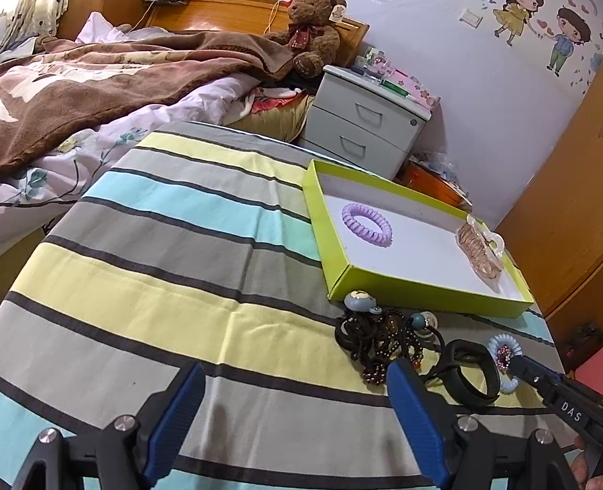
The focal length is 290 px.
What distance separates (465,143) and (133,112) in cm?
137.0

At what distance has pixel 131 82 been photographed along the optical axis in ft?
2.021

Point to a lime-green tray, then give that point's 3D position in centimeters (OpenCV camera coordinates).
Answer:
[418,289], at (8.6, 3.1, 20.2)

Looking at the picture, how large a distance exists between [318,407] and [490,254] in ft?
0.913

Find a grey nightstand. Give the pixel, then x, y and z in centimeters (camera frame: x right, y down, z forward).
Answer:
[365,125], at (22.4, -42.7, 95.8)

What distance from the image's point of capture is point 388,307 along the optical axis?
0.215 meters

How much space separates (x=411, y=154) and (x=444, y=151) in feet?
0.588

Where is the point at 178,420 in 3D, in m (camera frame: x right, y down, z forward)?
(-0.039, 0.054, 0.075)

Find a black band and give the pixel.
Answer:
(470, 379)

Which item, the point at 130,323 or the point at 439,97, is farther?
the point at 439,97

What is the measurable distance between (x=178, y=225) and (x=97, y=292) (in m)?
0.080

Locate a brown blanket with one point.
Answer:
(61,92)

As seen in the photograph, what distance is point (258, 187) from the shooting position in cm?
27.5

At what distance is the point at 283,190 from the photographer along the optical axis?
286mm

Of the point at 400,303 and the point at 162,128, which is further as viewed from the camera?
the point at 162,128

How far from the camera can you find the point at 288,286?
0.642ft

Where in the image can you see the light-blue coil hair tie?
(504,341)

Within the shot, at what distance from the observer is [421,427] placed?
2.86 inches

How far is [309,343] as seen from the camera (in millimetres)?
168

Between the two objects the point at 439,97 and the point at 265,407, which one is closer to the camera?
the point at 265,407

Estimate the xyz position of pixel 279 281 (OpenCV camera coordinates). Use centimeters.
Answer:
(-1.5, 2.4, 19.6)

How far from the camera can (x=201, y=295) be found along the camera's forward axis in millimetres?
166

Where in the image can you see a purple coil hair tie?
[367,223]
